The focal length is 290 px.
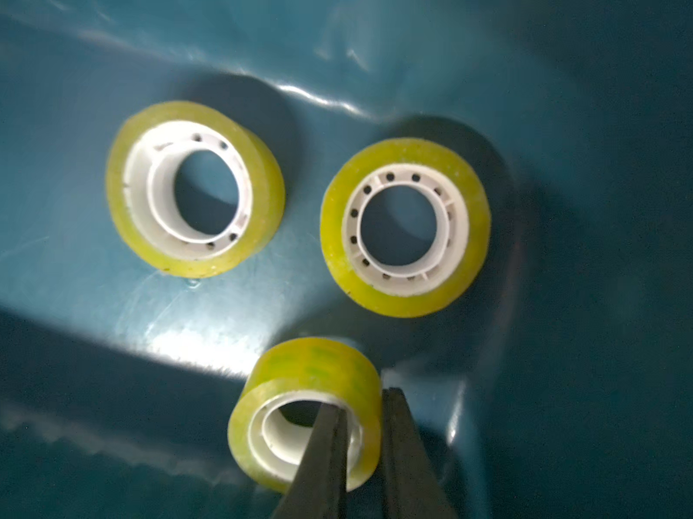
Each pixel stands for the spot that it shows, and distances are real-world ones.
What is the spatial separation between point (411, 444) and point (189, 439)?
0.300 feet

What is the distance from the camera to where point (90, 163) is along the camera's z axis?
0.10m

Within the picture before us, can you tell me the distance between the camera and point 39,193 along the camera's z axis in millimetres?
103

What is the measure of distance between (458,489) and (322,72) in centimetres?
13.3

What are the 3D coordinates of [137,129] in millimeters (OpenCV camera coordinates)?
(-58, -34, 84)

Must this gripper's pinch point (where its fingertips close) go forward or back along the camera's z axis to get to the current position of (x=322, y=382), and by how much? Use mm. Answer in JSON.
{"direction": "back", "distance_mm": 17}

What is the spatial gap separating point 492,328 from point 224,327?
0.09 metres

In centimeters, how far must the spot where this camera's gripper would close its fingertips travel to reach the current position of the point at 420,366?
2.6

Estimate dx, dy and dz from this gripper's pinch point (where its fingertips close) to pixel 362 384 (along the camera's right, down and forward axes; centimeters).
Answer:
(-0.1, -1.6, -1.3)

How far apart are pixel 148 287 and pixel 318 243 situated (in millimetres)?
63

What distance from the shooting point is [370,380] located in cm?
8.7

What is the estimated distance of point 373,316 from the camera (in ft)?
0.34

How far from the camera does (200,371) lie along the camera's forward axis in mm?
111

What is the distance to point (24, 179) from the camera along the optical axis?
0.336ft

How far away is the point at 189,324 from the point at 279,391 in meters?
0.05

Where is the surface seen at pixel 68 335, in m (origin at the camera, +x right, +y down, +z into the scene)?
(-0.101, 0.026, 0.113)

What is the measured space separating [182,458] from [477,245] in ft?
0.43

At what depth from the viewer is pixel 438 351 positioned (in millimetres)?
103

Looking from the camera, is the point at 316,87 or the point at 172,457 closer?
the point at 316,87

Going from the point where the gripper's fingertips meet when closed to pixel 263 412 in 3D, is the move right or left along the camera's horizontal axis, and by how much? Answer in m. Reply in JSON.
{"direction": "left", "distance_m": 0.029}

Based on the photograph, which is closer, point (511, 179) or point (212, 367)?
point (511, 179)

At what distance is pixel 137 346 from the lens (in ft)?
0.36

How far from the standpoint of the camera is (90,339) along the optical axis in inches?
4.42

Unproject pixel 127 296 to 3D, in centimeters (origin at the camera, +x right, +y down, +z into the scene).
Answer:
(-7.7, 1.2, 10.8)
